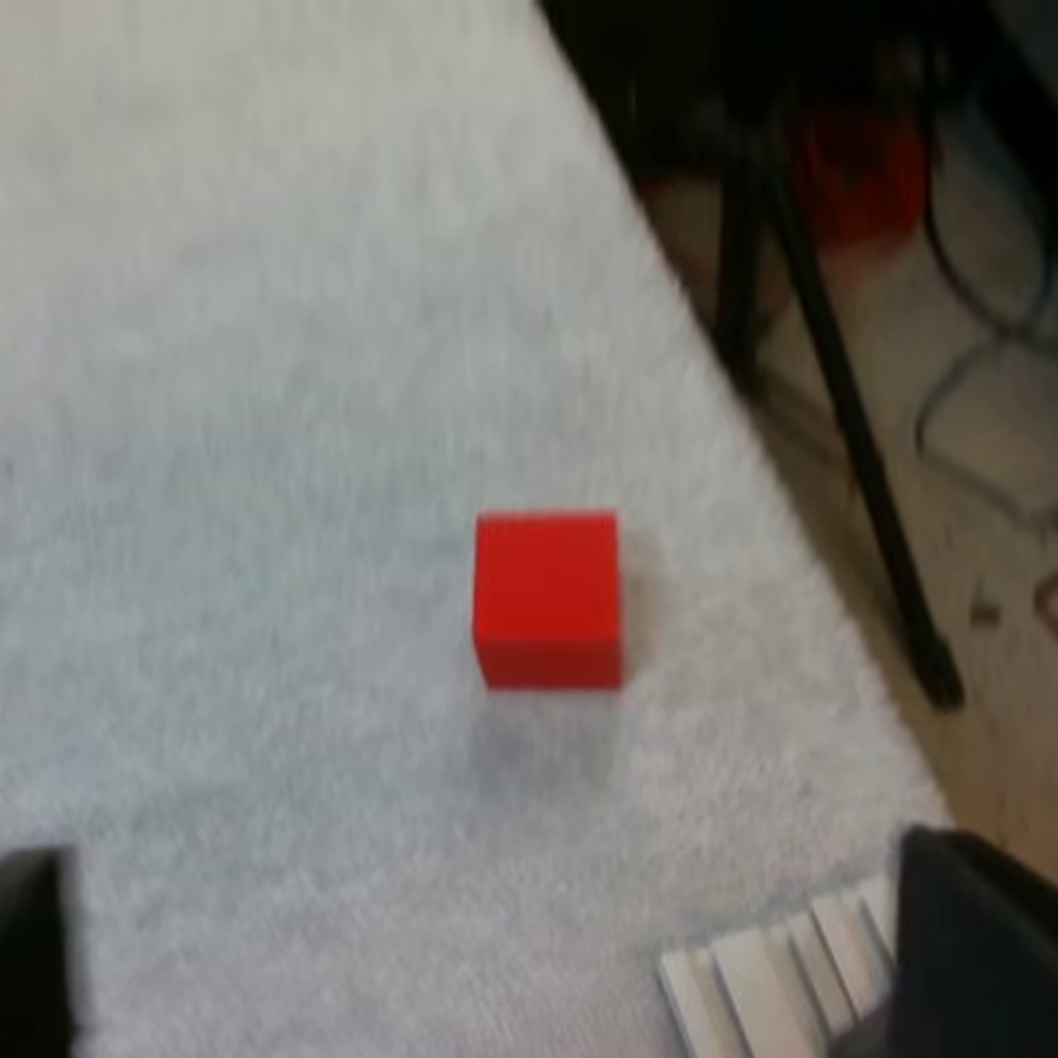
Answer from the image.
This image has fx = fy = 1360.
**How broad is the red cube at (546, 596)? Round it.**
3 cm

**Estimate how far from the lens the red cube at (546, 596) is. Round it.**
30 cm

